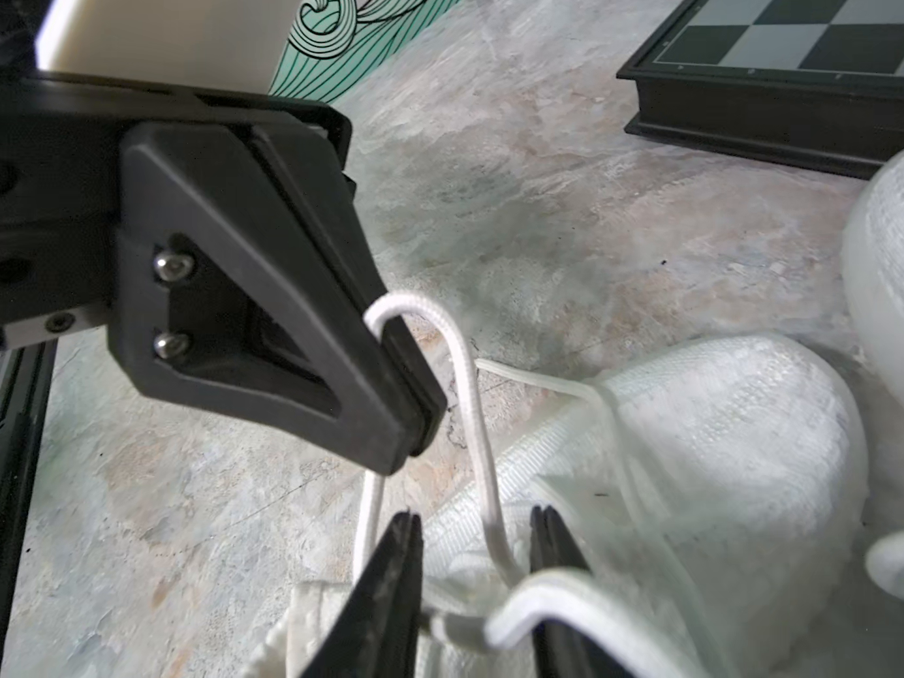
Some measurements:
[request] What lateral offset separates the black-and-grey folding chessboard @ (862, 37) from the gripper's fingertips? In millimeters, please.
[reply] 177 right
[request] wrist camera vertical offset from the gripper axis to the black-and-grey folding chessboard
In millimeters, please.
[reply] 91 up
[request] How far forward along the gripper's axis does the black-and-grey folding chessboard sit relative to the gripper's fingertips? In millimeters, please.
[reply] 163
